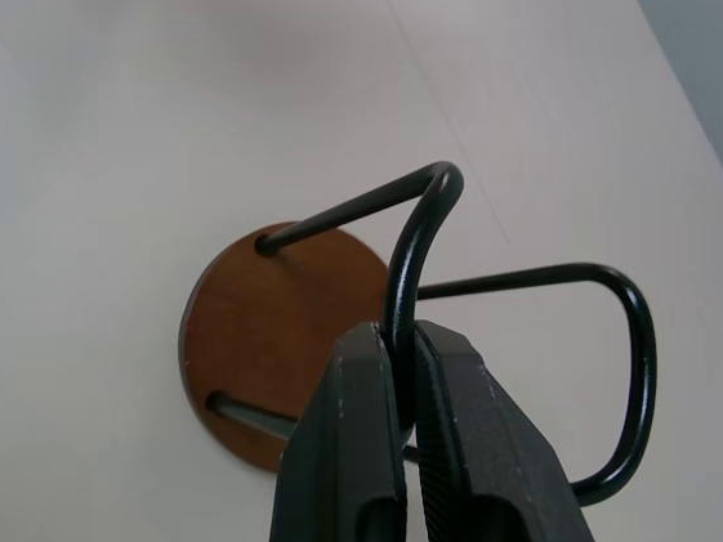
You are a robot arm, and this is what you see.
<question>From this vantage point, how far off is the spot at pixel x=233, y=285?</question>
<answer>~20.0 cm</answer>
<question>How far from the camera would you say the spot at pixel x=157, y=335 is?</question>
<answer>~18.5 cm</answer>
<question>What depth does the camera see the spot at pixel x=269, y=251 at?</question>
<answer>~20.8 cm</answer>
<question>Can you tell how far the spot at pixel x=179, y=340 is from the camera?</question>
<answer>~18.7 cm</answer>
